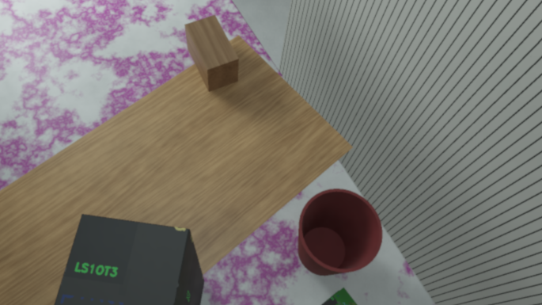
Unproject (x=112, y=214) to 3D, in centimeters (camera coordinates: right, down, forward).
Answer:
(-17.5, 6.8, 51.1)

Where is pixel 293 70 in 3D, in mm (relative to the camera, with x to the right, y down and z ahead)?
(67, -249, 1390)

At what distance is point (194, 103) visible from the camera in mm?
576

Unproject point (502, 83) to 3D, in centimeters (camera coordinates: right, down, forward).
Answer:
(35.1, -10.5, 70.6)

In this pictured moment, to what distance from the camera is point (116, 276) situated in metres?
0.280

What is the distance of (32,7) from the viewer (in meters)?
0.615

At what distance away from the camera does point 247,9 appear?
161.3 cm

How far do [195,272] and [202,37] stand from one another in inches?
11.81

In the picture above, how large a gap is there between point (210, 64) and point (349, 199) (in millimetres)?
228

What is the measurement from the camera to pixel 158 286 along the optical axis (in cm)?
28.0

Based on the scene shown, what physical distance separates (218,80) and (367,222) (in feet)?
0.825

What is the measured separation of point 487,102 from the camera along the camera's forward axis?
2.459 ft

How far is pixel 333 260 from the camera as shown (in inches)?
20.02

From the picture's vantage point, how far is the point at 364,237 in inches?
18.37

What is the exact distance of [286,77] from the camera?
146.6 cm

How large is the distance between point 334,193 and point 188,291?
17.3cm

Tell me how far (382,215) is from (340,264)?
81.3 cm
